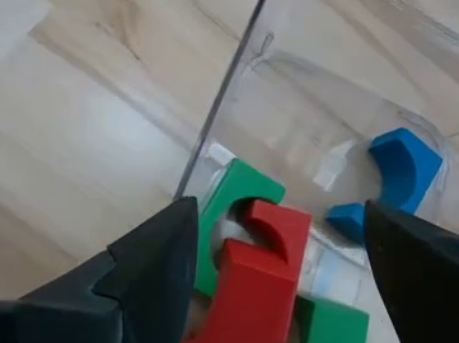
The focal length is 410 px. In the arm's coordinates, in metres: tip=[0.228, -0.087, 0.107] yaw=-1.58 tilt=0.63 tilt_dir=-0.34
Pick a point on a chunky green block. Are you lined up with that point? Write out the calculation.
Chunky green block: at (332, 322)
Going straight down, the gripper lands at: (228, 226)
Error right in the image: about 0.049 m
Error up in the image: about -0.044 m
Image right, in the arm's axes = (cos(yaw), sin(yaw)) = (cos(-1.58), sin(-1.58)) = (-0.009, -1.000)
Image up, in the arm's axes = (-sin(yaw), cos(yaw)) = (1.000, -0.009)
Move = error right * image right + error up * image up = 0.049 * (-0.009, -1.000) + (-0.044) * (1.000, -0.009) = (-0.044, -0.049) m
New position = tip + move = (0.228, -0.087) + (-0.044, -0.049) = (0.184, -0.136) m
Distance to move = sqrt((-0.044)^2 + (-0.049)^2) = 0.066 m
Lined up (within 0.02 m)? 0.066 >= 0.02, so no
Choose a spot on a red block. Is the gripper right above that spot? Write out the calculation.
Red block: at (247, 322)
Going straight down, the gripper lands at: (228, 226)
Error right in the image: about 0.006 m
Error up in the image: about -0.041 m
Image right, in the arm's axes = (cos(yaw), sin(yaw)) = (cos(-1.58), sin(-1.58)) = (-0.009, -1.000)
Image up, in the arm's axes = (-sin(yaw), cos(yaw)) = (1.000, -0.009)
Move = error right * image right + error up * image up = 0.006 * (-0.009, -1.000) + (-0.041) * (1.000, -0.009) = (-0.041, -0.006) m
New position = tip + move = (0.228, -0.087) + (-0.041, -0.006) = (0.187, -0.093) m
Distance to move = sqrt((-0.041)^2 + (-0.006)^2) = 0.041 m
Lined up (within 0.02 m)? 0.041 >= 0.02, so no
